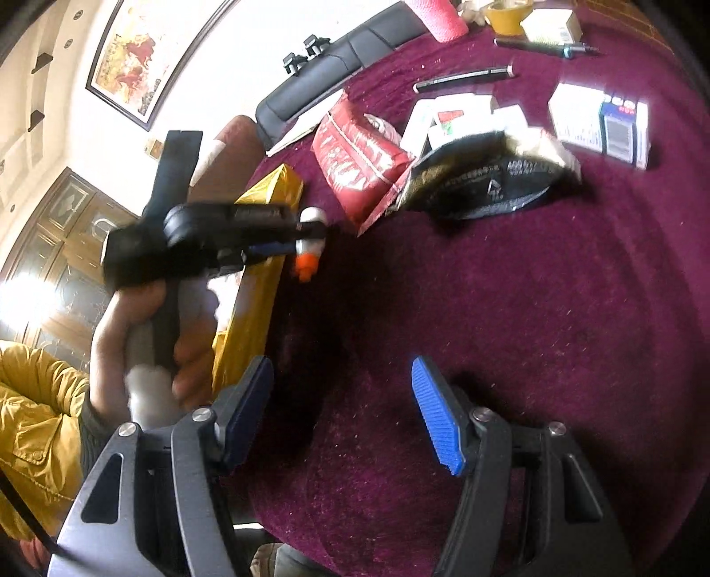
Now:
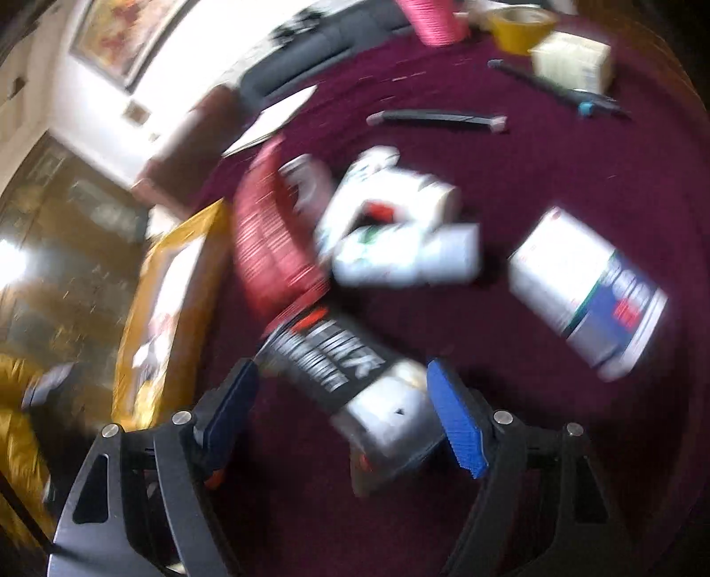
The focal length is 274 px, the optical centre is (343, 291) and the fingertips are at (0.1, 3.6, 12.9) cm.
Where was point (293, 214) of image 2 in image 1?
[377, 134]
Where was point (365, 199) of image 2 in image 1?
[437, 112]
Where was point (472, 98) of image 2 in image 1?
[485, 62]
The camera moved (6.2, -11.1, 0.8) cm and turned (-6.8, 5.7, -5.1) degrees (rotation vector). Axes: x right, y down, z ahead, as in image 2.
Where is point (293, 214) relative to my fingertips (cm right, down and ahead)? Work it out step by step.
Same point in image 1: (377, 134)
Lens distortion: too large to triangulate
Depth ≈ 20.2 cm
Right of the camera ≈ -3.9 cm
Down from the camera ≈ -5.9 cm
From the fingertips = (right, down, depth) − fingertips = (-3.9, -5.9, 20.2) − (0.1, 3.6, 12.9) = (-4.0, -9.5, 7.3) cm
Between the fingers? no
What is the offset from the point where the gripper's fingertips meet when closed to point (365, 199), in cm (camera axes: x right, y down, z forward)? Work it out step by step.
Same point in image 1: (437, 112)
Lens distortion: too large to triangulate
Depth ≈ 17.3 cm
Right of the camera ≈ 1.4 cm
Down from the camera ≈ -6.1 cm
From the fingertips = (right, down, depth) − fingertips = (1.4, -6.1, 17.3) − (0.1, 3.6, 12.9) = (1.3, -9.7, 4.4) cm
Between the fingers? no
